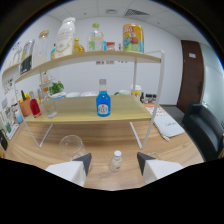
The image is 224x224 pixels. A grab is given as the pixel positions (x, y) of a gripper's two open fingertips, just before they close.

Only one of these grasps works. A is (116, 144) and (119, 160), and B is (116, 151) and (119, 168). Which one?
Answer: B

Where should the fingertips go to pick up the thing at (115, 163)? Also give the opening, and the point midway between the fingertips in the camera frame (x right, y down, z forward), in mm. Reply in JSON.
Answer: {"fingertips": [[109, 161], [123, 156]], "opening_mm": 40, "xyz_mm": [13, 129, 220]}

